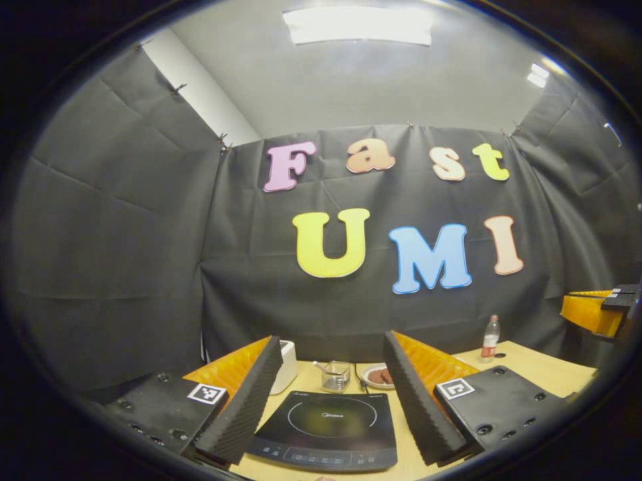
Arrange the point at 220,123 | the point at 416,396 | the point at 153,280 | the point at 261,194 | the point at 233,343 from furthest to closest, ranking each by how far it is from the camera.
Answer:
the point at 220,123
the point at 261,194
the point at 233,343
the point at 153,280
the point at 416,396

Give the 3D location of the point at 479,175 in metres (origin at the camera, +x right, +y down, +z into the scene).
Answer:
(0.899, -0.429, 0.916)

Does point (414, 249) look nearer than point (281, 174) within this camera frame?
Yes

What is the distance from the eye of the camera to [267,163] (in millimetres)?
1207

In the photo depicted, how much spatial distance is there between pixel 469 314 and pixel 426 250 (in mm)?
391

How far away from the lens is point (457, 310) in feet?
2.442

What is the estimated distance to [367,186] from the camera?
1.022 metres

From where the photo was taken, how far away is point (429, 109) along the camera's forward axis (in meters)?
2.044

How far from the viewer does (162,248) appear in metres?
0.799

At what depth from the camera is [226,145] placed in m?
1.380

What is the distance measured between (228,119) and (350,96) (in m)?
1.607

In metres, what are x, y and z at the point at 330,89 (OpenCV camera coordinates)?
(0.109, -2.181, 2.076)

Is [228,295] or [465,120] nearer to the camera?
[228,295]

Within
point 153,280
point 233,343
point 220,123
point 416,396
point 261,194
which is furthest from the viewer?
point 220,123

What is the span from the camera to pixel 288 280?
94.9cm

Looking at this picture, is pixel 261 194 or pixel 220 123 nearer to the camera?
pixel 261 194

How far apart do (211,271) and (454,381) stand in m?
1.163

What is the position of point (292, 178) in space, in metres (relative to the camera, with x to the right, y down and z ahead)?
(-0.158, -0.394, 1.132)

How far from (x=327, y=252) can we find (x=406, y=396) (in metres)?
0.883

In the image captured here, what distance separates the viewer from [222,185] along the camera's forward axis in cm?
119.9

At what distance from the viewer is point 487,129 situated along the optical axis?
76.54 inches

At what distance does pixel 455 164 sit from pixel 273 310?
4.280 ft

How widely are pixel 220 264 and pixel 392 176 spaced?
103.3 cm
